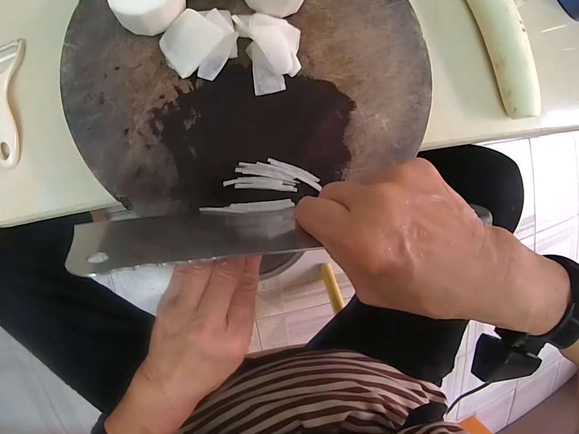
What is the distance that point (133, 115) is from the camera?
239 mm

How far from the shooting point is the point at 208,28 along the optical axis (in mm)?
227

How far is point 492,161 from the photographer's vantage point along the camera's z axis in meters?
0.351

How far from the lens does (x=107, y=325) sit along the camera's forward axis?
0.335 metres

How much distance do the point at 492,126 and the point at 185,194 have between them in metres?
0.342

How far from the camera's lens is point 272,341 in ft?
2.702

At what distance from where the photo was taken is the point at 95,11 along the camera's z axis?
0.724 feet

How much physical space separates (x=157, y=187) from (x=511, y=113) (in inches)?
14.56

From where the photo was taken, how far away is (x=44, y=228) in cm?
29.5

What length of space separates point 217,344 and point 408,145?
21.5 centimetres

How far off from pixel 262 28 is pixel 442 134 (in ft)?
0.712

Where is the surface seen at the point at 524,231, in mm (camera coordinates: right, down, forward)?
(770, 50, 976)

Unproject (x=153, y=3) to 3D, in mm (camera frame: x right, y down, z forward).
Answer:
(-86, -143, 194)

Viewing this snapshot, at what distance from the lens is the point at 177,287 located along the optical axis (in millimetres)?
232

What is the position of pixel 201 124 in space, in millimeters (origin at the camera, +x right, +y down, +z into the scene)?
(-63, -69, 250)

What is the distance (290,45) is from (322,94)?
46 mm

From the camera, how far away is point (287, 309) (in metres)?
0.821
